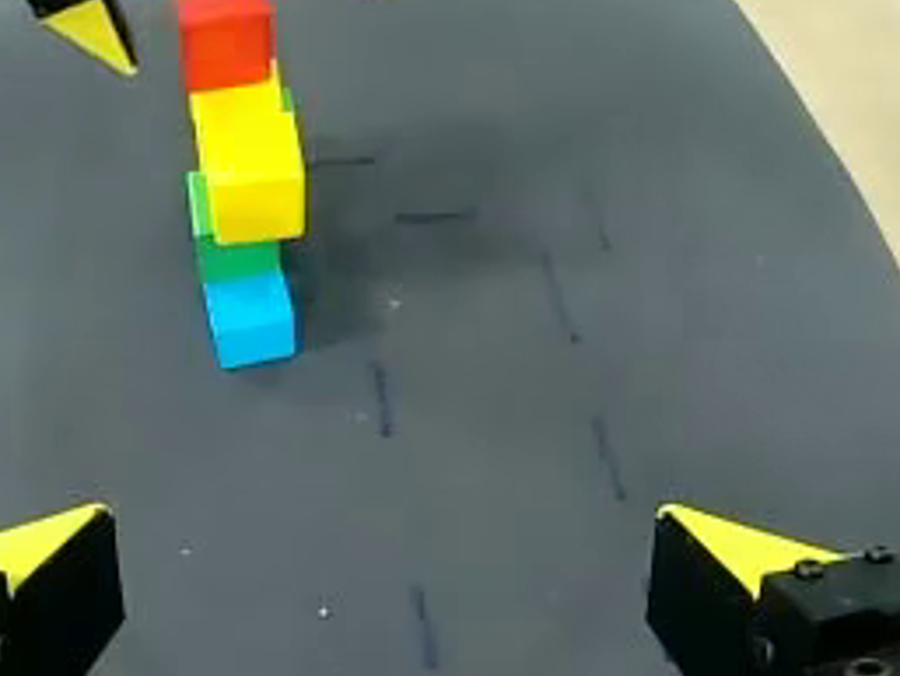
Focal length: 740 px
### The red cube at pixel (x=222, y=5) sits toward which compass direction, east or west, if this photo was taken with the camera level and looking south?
east

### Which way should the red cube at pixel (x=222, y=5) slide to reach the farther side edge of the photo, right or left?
right

